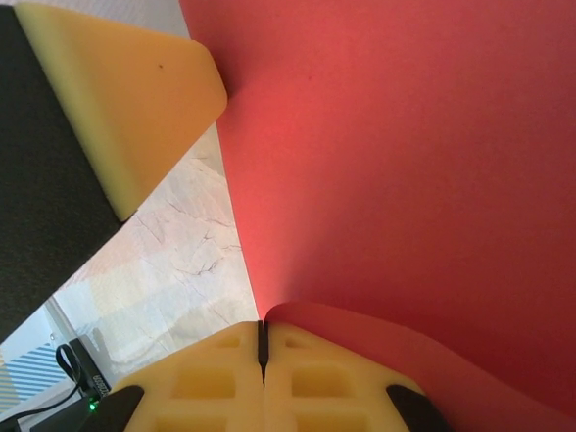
The gripper, to aim squarely at the red paper at 398,122, must move in the image up.
For alignment with the red paper at 398,122, the direction of travel is right.
